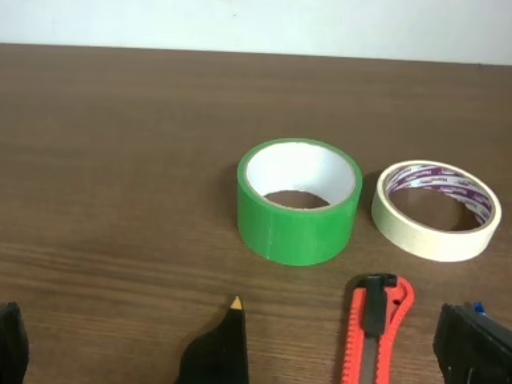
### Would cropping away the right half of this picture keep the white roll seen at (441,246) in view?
no

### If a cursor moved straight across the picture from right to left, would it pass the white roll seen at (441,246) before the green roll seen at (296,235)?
yes

